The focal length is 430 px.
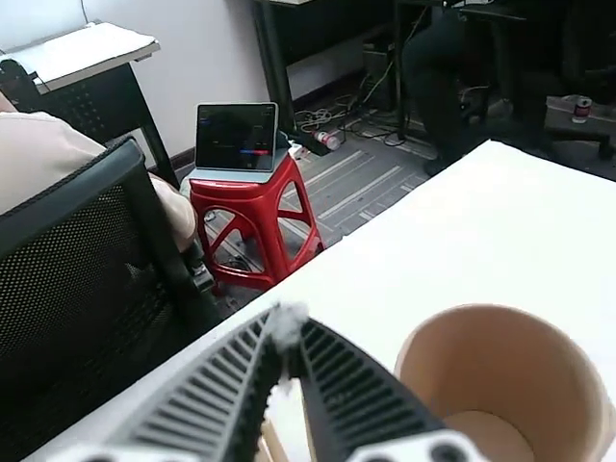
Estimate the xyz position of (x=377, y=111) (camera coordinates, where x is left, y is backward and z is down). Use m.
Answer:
(-0.400, -2.537, -0.705)

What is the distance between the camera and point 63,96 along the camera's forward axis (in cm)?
157.3

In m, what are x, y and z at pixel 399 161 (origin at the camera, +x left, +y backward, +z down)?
(-0.437, -2.094, -0.341)

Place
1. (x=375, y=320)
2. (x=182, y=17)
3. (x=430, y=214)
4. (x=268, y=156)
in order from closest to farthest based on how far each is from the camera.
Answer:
(x=375, y=320), (x=430, y=214), (x=268, y=156), (x=182, y=17)

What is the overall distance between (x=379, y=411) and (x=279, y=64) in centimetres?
231.7

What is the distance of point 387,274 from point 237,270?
1.039 m

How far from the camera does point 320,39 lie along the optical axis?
7.612 ft

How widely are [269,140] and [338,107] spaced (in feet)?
4.615

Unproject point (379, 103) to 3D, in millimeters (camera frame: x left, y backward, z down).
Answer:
(-409, -2526, -746)

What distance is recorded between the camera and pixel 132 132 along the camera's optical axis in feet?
6.240

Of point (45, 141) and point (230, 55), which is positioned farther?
point (230, 55)

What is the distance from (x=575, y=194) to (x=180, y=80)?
1.977 meters

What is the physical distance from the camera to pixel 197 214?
137.9 centimetres

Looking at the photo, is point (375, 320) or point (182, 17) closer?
point (375, 320)

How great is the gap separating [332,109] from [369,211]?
0.986m

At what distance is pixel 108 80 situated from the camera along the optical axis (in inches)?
64.41

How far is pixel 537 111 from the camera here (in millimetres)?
1869

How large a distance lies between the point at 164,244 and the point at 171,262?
1.85 inches

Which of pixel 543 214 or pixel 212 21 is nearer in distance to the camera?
pixel 543 214

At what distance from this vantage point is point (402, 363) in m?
0.197

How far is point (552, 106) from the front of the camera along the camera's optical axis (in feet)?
7.392

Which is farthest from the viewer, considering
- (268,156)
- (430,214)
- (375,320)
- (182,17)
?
(182,17)

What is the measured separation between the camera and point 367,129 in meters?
2.383
